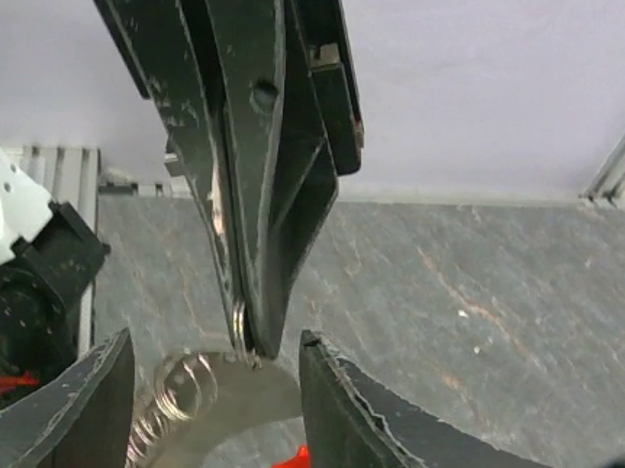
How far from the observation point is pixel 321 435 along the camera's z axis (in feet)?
0.398

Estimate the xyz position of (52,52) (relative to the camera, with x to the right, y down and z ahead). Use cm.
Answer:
(-28.3, -19.8, 66.1)

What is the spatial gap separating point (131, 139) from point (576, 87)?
562mm

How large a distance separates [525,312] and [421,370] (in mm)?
163

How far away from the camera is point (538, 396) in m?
0.623

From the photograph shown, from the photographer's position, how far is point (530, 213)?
2.788ft

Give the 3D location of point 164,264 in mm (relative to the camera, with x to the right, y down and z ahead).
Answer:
(-154, 32, 635)

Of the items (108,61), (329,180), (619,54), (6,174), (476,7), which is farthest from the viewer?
(619,54)

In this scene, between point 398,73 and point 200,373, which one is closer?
point 200,373

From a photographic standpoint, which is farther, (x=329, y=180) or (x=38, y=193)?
(x=38, y=193)

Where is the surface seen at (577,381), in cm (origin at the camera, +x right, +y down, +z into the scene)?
(25.7, 14.7, 64.8)

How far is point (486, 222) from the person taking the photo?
2.672 ft

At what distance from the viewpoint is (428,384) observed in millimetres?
600

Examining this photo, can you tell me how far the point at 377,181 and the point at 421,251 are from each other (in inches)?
6.96

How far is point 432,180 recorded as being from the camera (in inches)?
35.95

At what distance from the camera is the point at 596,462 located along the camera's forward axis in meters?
0.579

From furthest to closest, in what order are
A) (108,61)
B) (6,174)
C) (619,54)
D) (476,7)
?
(619,54)
(476,7)
(108,61)
(6,174)

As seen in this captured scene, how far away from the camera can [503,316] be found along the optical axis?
27.36 inches

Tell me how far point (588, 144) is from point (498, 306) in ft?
1.136

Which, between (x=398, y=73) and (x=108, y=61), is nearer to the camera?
(x=108, y=61)

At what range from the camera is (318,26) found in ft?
0.709

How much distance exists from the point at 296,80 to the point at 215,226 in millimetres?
56

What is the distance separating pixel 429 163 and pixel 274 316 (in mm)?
722
